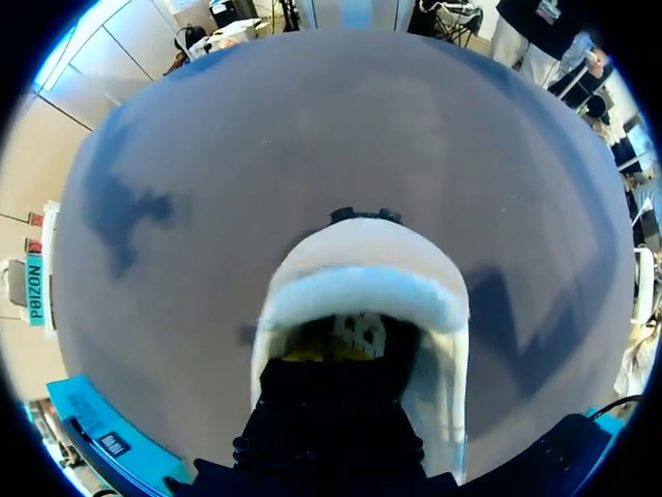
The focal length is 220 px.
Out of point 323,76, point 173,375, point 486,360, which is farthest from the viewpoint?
point 323,76

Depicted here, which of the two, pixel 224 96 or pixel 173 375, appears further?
pixel 224 96

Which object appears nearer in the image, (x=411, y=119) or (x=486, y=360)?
(x=486, y=360)

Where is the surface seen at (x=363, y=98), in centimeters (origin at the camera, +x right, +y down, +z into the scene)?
(3.3, -15.0, 17.1)

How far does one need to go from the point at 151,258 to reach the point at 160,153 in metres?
0.13

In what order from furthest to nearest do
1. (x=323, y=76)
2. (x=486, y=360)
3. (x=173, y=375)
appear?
(x=323, y=76), (x=173, y=375), (x=486, y=360)

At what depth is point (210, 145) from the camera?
180 millimetres

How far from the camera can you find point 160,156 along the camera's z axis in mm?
188

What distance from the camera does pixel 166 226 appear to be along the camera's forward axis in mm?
175

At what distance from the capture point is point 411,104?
0.547 ft

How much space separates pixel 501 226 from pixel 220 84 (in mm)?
354

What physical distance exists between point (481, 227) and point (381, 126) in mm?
122

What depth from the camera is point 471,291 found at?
0.14 metres

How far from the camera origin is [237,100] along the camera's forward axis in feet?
0.61

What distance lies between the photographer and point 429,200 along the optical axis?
0.509 ft

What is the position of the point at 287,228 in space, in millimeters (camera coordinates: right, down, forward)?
(-32, -19, 163)

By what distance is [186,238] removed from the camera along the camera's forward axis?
0.561ft

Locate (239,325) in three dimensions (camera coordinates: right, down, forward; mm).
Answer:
(-72, 57, 158)

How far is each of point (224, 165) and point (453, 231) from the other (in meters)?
0.21

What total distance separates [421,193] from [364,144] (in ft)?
0.20

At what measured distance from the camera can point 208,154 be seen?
179 mm

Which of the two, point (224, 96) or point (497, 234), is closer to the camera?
point (497, 234)

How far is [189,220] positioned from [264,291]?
0.332ft
